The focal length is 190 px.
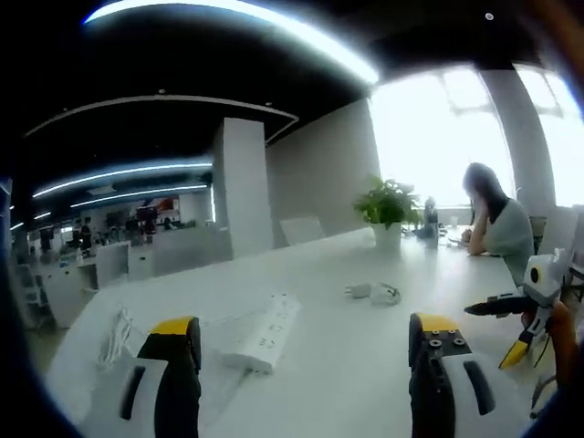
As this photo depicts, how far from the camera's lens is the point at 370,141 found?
2.093m

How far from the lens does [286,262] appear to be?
2.690ft

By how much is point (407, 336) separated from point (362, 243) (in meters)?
0.828

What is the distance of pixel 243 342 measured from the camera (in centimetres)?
26.7

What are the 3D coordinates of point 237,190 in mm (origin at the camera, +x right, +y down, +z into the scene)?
(-914, -544, 2709)

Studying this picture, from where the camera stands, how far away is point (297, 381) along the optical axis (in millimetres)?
201

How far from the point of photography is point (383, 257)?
2.413 feet

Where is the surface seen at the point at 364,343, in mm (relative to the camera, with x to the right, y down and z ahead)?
(108, 195, 270)

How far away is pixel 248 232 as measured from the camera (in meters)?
2.819

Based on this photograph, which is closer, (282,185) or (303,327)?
(303,327)

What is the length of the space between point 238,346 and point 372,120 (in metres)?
2.534

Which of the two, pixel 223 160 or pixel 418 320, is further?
pixel 223 160

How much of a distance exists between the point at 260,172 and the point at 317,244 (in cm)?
220.8

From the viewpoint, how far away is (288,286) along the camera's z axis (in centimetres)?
54.4

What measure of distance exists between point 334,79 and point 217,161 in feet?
6.924

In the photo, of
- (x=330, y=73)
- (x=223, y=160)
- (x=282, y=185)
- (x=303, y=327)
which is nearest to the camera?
(x=303, y=327)

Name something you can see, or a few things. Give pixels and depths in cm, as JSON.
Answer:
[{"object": "power strip", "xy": [265, 330], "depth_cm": 29.7}]

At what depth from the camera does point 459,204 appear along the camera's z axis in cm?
149.8
